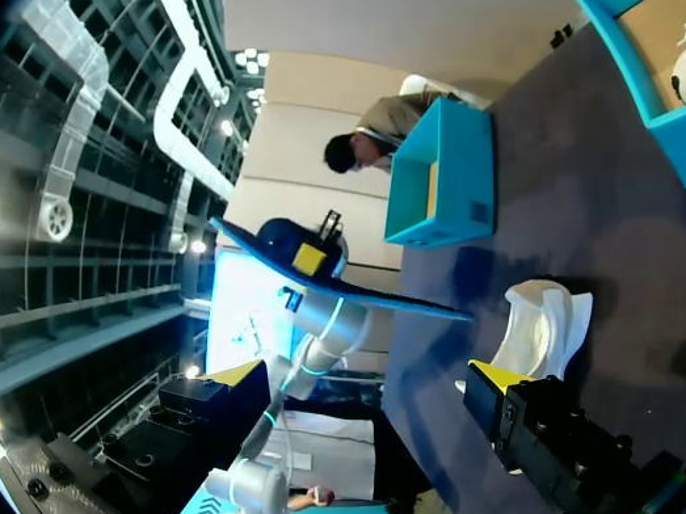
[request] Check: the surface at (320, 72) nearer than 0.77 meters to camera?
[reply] no
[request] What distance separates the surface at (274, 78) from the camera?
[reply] 2.00 meters
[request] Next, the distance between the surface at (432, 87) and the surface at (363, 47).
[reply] 0.48 meters
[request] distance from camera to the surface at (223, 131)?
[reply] 5.42 meters
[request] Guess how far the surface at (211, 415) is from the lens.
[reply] 0.07 meters
